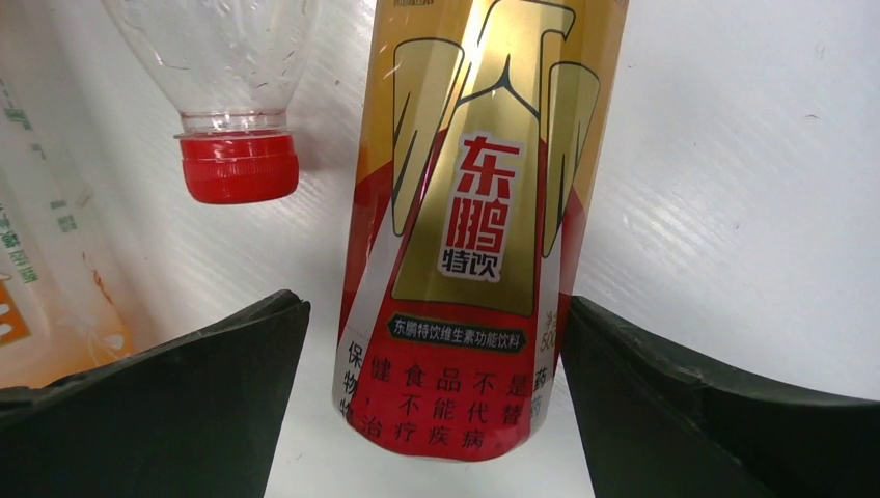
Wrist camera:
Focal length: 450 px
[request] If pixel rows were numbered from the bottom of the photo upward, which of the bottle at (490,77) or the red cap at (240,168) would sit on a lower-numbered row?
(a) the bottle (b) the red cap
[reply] b
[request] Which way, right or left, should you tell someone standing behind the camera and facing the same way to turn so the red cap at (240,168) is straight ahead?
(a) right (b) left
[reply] b
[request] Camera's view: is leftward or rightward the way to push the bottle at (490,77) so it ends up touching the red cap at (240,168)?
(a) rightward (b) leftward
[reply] b
